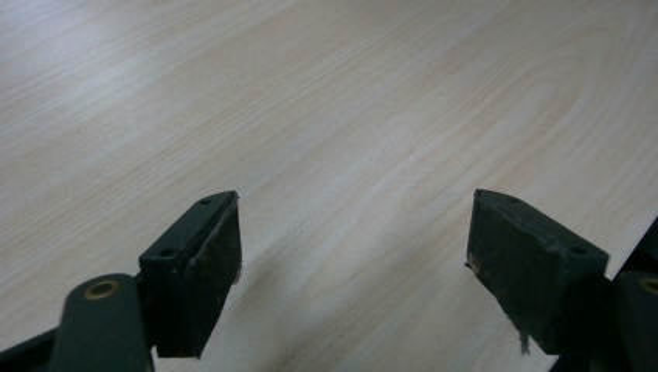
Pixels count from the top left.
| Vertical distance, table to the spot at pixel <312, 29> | 0 mm |
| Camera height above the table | 117 mm |
